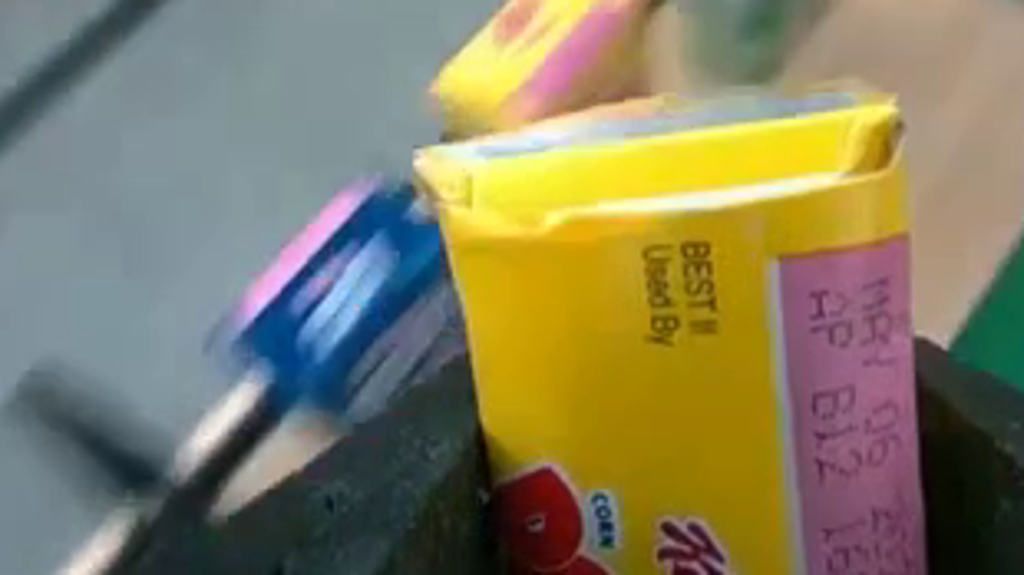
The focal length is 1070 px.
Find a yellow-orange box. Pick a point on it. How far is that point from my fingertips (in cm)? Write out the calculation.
Where the fingertips would meet: at (706, 382), depth ≈ 11.0 cm
Yellow-orange box: at (682, 418), depth ≈ 7.9 cm
Ahead = object depth − fingertip depth = 7.9 − 11.0 = -3.1 cm
Right of the fingertips ≈ -0.5 cm
Down from the fingertips ≈ -0.3 cm
Total distance = √(ahead² + right² + down²) = √((-3.1)² + (-0.5)² + (-0.3)²) = 3.2 cm
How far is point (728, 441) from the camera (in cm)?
7.9
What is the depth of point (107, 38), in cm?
164.4
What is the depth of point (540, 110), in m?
0.349
